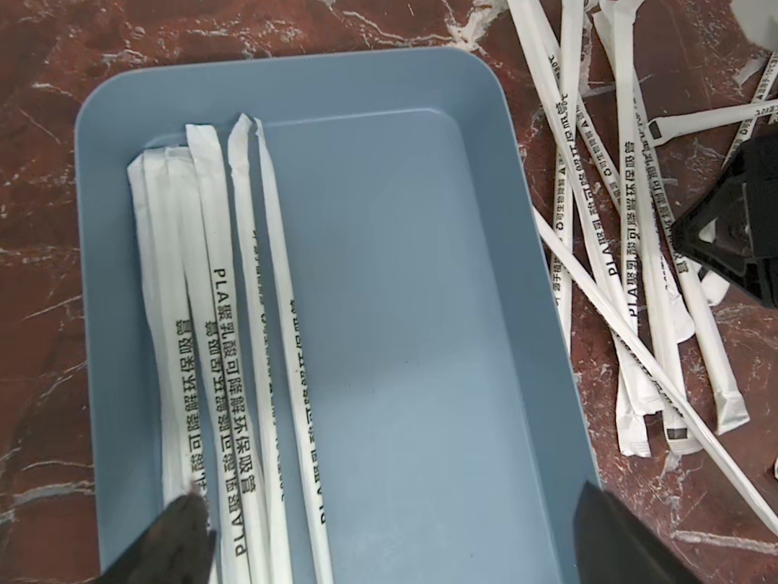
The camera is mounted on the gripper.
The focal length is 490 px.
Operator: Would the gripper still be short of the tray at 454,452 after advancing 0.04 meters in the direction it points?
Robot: Yep
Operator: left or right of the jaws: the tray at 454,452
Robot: Right
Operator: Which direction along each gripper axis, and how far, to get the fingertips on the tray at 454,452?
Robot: 0.028 meters right, 0.096 meters down, 0.096 meters forward
